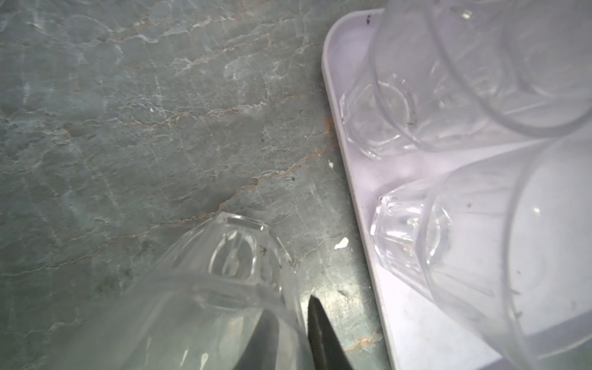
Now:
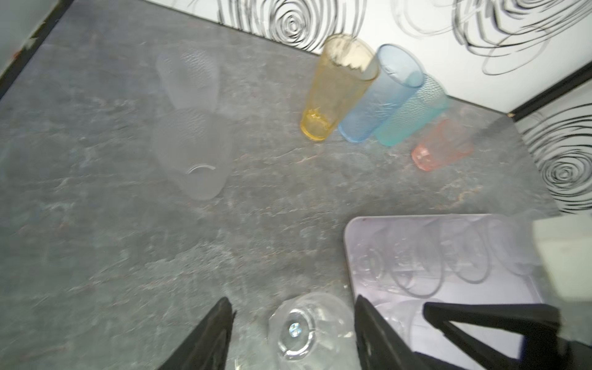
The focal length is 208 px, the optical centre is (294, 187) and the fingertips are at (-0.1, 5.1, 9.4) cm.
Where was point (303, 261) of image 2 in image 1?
[237, 128]
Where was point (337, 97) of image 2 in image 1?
out of view
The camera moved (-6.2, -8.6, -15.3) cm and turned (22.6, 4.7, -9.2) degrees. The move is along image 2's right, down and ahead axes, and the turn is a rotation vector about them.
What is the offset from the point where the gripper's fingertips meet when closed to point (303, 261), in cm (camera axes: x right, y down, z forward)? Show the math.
Match in image 1: (237, 128)
Lens distortion: small
Corrected for the turn = (237, 128) rotated by (-22.6, -4.7, 9.2) degrees = (224, 201)
Disparity in x = 224 − 303 = -79 px
Pixels from centre = 224 − 294 = -70 px
Depth = (focal length × move right − pixels from centre × move ahead) ÷ disparity = (208 × (-6.2) − (-70) × (-15.3)) ÷ (-79) = (-1289.6 − 1071) ÷ (-79) = -2360.6 ÷ (-79) = 29.9 cm
Right of the camera ≈ 1.3 cm
Down from the camera ≈ 9.9 cm
Offset = (right, down, depth) − fingertips = (1.3, 9.9, 29.9) − (-0.1, 5.1, 9.4) = (1.4, 4.8, 20.5) cm
Between the fingers? no
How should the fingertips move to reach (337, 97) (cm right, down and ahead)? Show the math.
Match in image 1: out of view, so can't triangulate
Depth ≈ 29.3 cm
Right of the camera ≈ 6.1 cm
Down from the camera ≈ -11.9 cm
Offset = (right, down, depth) − fingertips = (6.1, -11.9, 29.3) − (-0.1, 5.1, 9.4) = (6.2, -17.0, 19.9) cm
Between the fingers? no
